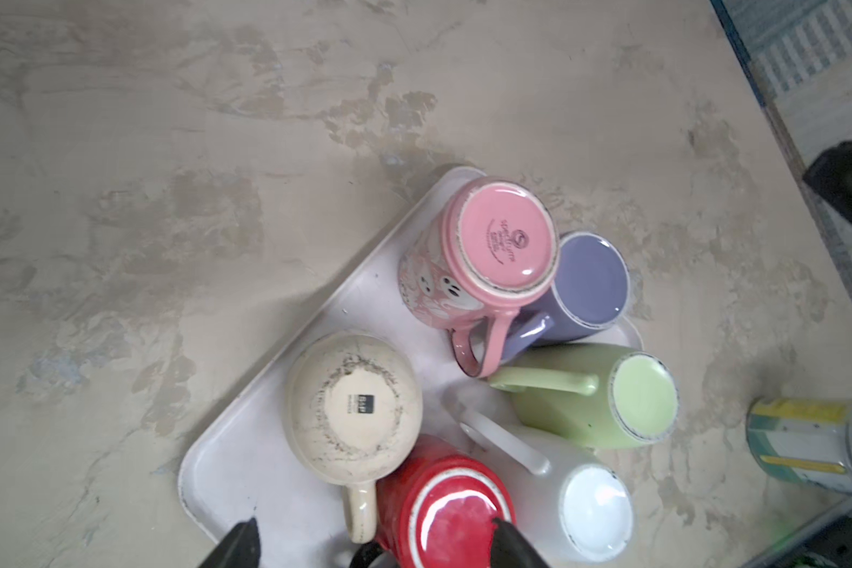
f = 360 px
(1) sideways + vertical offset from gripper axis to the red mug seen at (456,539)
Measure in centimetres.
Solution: right 5.2, down 13.9
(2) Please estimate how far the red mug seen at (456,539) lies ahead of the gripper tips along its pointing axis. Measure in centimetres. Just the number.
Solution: 7.8
